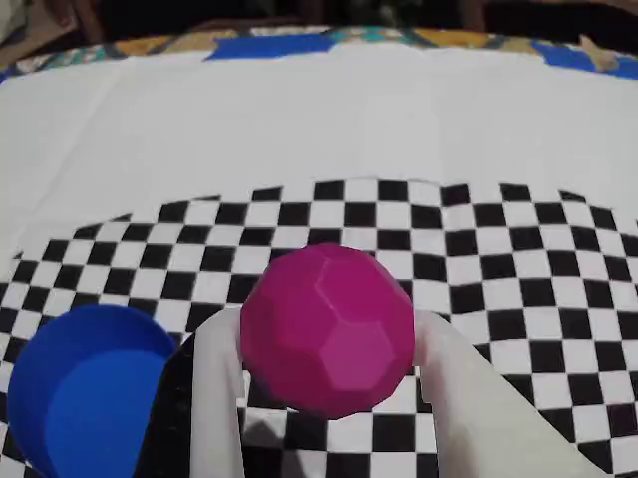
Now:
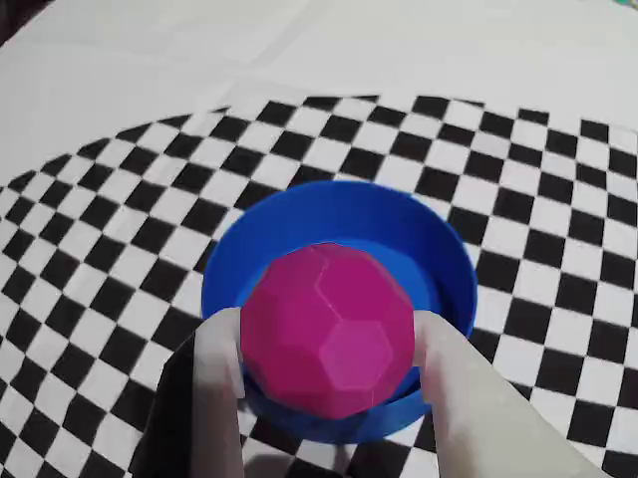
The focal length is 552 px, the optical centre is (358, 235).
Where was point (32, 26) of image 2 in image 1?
out of view
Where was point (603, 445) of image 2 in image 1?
out of view
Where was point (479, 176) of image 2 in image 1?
[214, 269]
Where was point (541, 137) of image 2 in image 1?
[273, 215]
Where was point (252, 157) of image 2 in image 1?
[41, 294]
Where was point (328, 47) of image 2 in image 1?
[93, 177]
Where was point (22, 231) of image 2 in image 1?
out of view
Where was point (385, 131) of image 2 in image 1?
[135, 248]
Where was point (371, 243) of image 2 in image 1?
[130, 350]
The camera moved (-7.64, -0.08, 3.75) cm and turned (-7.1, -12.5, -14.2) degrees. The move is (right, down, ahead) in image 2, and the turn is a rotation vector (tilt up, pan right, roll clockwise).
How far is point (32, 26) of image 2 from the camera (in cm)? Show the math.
Same point in image 1: out of view, so can't triangulate
Estimated depth ≈ 42.6 cm
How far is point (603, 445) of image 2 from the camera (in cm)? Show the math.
Same point in image 1: out of view, so can't triangulate
Estimated depth ≈ 19.1 cm
